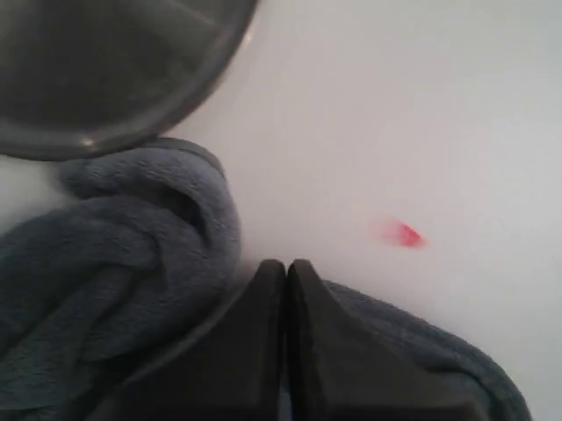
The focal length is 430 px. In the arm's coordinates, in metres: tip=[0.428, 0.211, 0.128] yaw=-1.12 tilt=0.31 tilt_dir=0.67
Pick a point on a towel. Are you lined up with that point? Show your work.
Towel: pixel (114, 274)
Spot straight below the gripper: (294, 236)
Gap right in the image: about -0.089 m
Gap up in the image: about -0.014 m
Image right, in the arm's axes = (cos(yaw), sin(yaw)) = (cos(-1.12), sin(-1.12)) = (0.436, -0.900)
Image up, in the arm's axes = (-sin(yaw), cos(yaw)) = (0.900, 0.436)
Move = gap right * image right + gap up * image up = -0.089 * (0.436, -0.900) + (-0.014) * (0.900, 0.436) = (-0.051, 0.074) m
Goal = tip + move = (0.428, 0.211) + (-0.051, 0.074) = (0.377, 0.285) m
Length of the move = sqrt((-0.051)^2 + 0.074^2) = 0.090 m
Lined up (within 0.02 m)? 0.090 >= 0.02, so no
